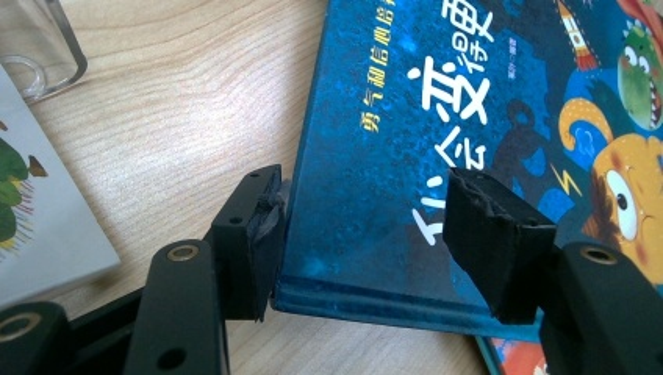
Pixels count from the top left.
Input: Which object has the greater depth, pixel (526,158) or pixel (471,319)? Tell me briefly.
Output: Farther: pixel (526,158)
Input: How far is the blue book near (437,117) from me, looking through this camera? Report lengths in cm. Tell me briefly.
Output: Somewhere near 13.3 cm.
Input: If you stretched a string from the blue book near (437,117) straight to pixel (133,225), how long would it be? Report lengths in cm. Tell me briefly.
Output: About 11.6 cm.
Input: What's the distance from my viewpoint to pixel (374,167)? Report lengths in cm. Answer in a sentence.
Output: I'd say 11.2 cm.
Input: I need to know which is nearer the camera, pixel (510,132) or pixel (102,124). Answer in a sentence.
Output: It's pixel (102,124).
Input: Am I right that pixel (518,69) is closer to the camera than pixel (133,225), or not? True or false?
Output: false
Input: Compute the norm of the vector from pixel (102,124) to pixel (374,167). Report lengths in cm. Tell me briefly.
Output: Estimated: 9.3 cm.
